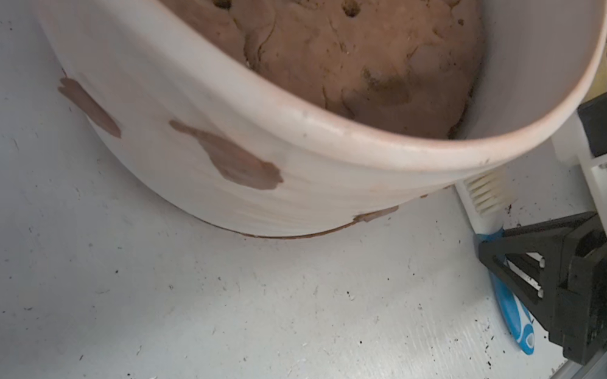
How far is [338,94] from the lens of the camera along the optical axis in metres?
0.165

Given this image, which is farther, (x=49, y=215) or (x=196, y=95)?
(x=49, y=215)

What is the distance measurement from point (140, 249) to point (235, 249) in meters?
0.050

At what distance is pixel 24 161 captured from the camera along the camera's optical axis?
0.231 metres

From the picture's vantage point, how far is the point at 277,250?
26.2 cm

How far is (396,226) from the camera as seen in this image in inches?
11.67

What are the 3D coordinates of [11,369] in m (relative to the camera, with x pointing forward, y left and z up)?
(0.213, 0.131, -0.078)

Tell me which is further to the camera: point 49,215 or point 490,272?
point 490,272

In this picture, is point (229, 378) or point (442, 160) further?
point (229, 378)

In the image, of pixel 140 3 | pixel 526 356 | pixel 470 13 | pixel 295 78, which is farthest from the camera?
pixel 526 356

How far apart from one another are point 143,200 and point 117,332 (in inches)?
2.58

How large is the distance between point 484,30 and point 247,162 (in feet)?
0.538

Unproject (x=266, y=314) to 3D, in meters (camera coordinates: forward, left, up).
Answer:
(0.254, 0.020, -0.072)

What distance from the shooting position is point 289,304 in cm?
26.0

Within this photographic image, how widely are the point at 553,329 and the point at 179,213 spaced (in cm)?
24.2

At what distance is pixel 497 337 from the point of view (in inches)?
12.21

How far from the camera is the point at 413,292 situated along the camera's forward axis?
11.45 inches

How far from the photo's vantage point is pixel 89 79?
12.8 centimetres

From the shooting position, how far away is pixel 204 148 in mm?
116

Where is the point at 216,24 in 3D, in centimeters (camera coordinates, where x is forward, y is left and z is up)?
(15.2, 2.8, 5.4)

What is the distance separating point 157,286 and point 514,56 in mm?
219

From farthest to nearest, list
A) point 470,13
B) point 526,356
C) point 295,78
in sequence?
point 526,356, point 470,13, point 295,78
